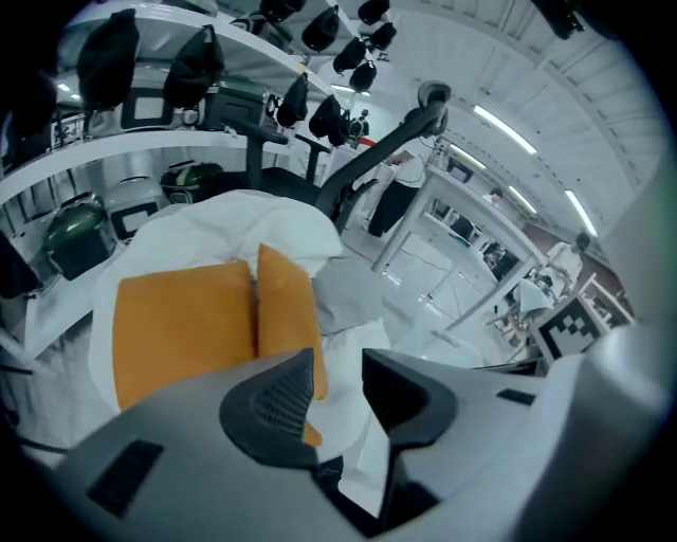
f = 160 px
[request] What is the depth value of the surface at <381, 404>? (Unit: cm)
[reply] 8.4 centimeters.
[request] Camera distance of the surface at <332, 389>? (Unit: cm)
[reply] 36.3 centimeters.
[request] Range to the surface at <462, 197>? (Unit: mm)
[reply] 454 millimeters.
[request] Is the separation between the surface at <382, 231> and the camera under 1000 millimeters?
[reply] No.
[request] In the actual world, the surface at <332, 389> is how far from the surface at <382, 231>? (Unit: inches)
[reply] 70.0 inches.
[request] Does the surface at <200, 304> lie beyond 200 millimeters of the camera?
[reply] Yes.
